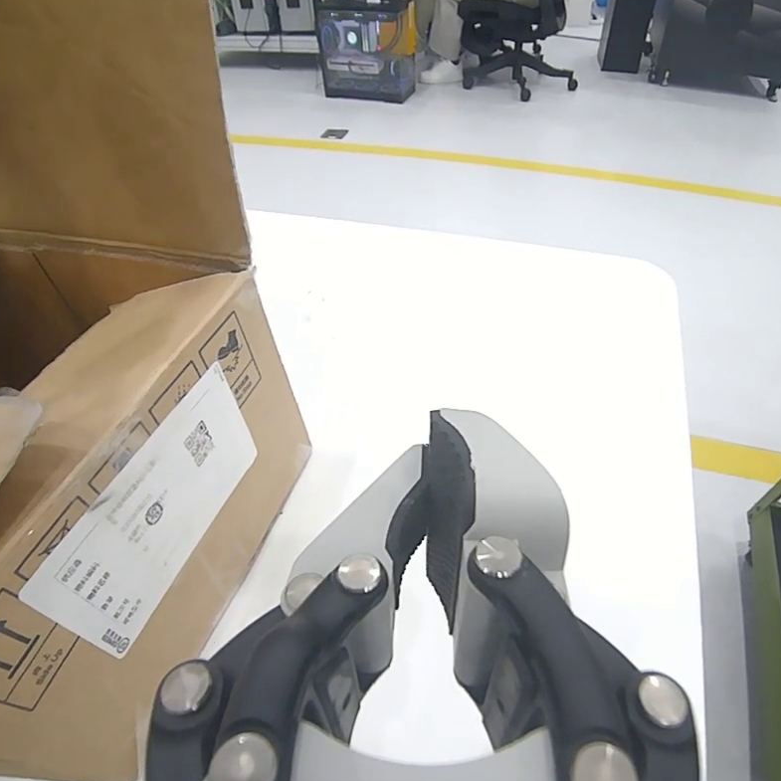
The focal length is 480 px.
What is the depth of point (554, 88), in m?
2.58
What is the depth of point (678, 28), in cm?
244.4
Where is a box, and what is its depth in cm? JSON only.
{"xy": [70, 260], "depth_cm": 28.0}
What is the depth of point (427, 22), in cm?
254.2
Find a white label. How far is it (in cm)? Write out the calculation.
Pixel: (158, 500)
Opposite edges: (68, 629), (231, 394)
Size in pixels = sqrt((231 - 68)^2 + (629 - 394)^2) = 286 px
True size: about 13.1 cm
Distance = focal length * true size / size in pixels = 480 * 13.1 / 286 = 22.0 cm
